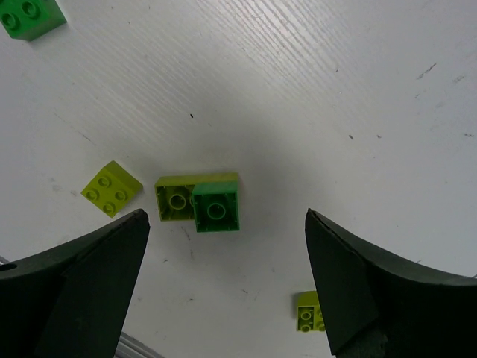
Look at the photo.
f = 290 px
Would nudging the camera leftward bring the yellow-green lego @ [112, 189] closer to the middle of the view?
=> yes
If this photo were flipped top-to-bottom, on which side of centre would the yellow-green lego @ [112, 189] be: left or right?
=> left
